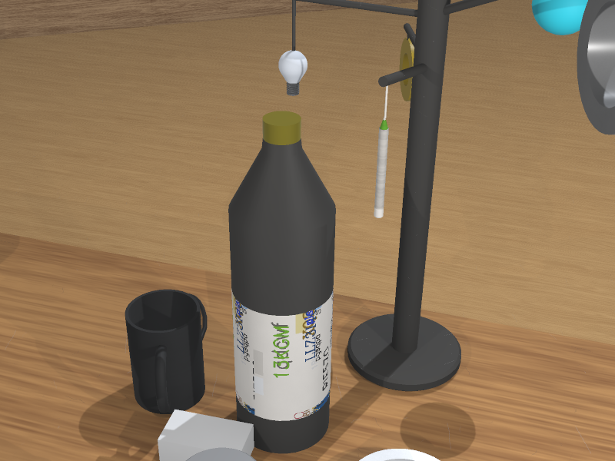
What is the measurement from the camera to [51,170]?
2695 mm

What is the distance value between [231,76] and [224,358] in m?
2.68

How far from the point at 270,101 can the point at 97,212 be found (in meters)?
0.99

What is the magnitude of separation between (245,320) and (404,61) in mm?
312

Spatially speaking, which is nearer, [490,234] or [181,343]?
[181,343]

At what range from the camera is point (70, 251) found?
42.23 inches

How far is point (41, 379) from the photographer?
0.86m

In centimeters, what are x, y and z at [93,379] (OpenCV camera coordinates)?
(-21.7, 15.2, 86.1)

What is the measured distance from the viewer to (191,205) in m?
2.51

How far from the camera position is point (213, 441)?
0.75 metres

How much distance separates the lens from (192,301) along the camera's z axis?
0.82 m

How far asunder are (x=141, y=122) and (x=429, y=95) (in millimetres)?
2417

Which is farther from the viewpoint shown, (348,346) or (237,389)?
(348,346)

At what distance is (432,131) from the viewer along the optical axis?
757 millimetres

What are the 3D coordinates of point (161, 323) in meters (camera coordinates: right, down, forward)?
(-0.145, 0.093, 0.846)

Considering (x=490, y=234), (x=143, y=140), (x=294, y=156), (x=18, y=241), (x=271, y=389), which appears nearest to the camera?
(x=294, y=156)

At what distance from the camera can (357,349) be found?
887mm
